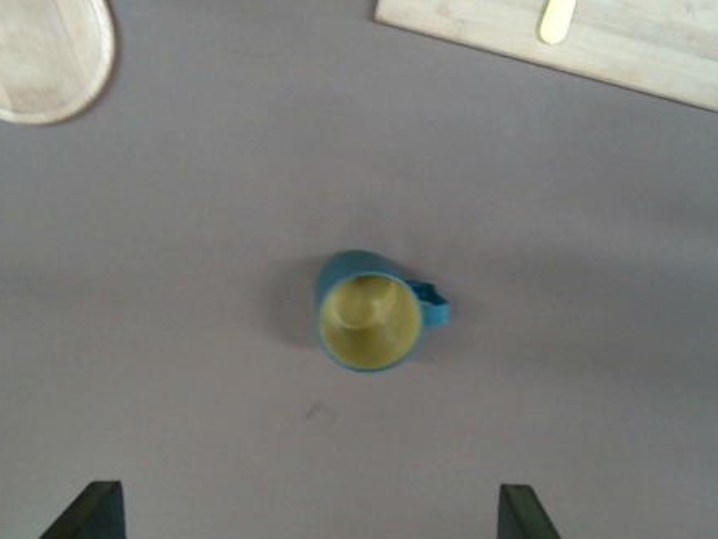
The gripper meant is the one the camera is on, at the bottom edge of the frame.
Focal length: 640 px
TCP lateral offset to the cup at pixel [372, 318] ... right by 1.1 in
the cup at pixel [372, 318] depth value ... 22.2 in
